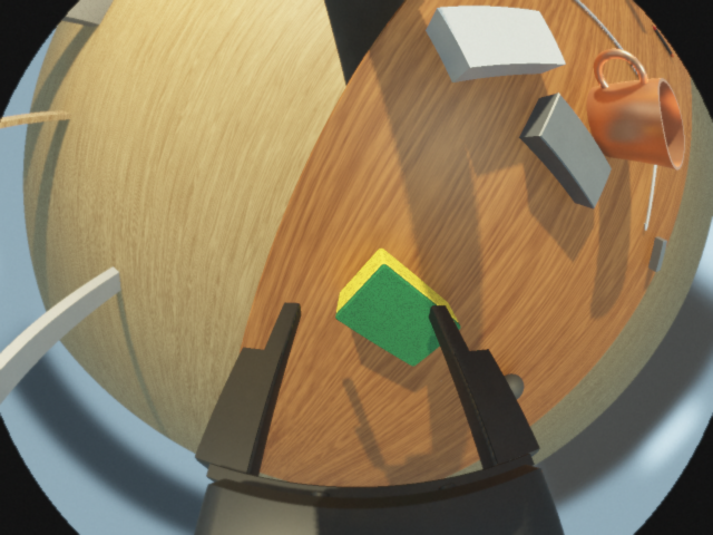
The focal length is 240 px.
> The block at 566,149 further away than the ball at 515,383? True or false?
False
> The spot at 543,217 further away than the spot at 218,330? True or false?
False
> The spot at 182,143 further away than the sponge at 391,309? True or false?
True
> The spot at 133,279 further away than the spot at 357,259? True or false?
True
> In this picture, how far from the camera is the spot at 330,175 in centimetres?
Roughly 17.4 centimetres
